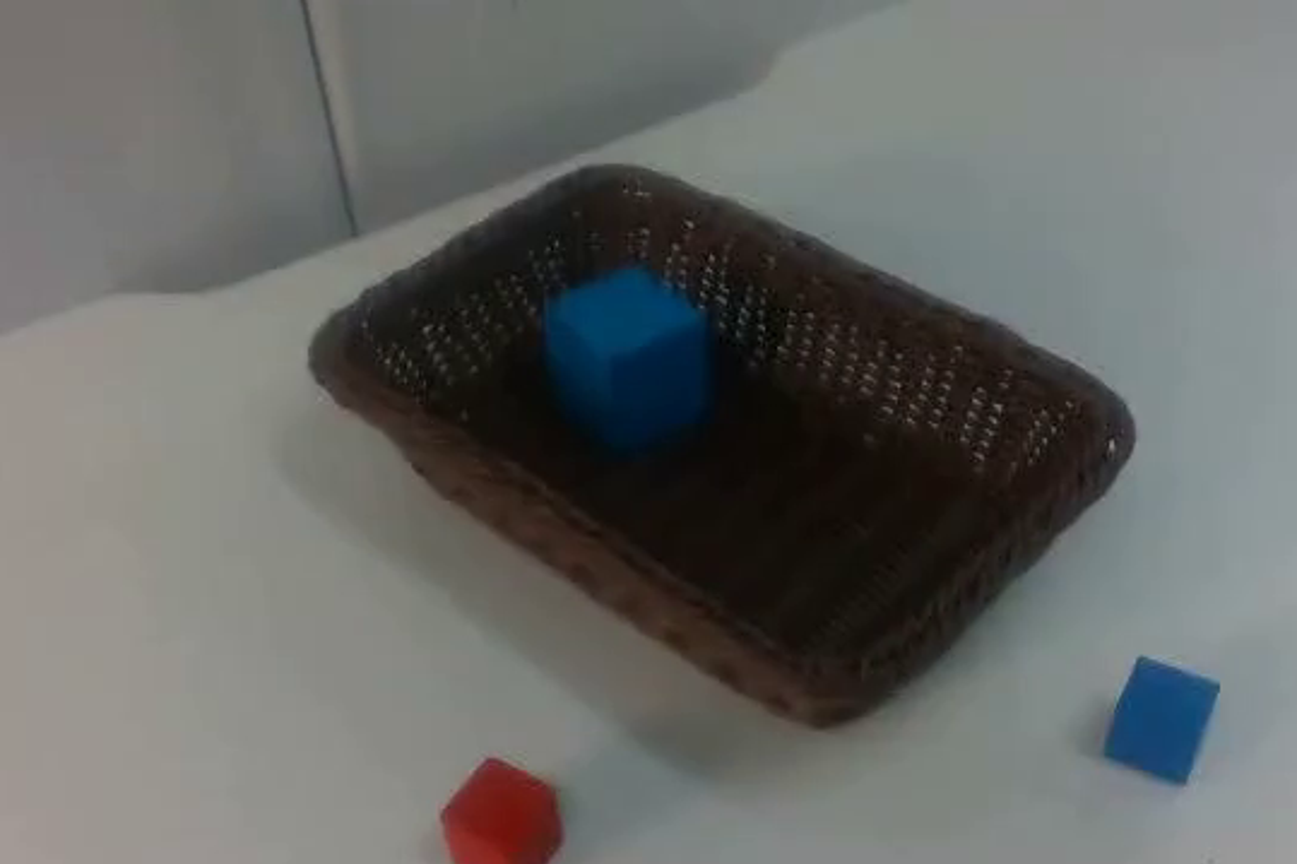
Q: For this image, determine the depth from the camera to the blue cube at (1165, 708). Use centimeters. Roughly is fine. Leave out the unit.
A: 51
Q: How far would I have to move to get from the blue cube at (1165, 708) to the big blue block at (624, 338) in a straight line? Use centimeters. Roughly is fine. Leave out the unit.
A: 25
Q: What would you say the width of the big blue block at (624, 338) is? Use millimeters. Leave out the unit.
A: 70
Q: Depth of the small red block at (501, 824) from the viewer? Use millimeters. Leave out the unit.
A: 476
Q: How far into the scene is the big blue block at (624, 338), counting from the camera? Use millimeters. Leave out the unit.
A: 588
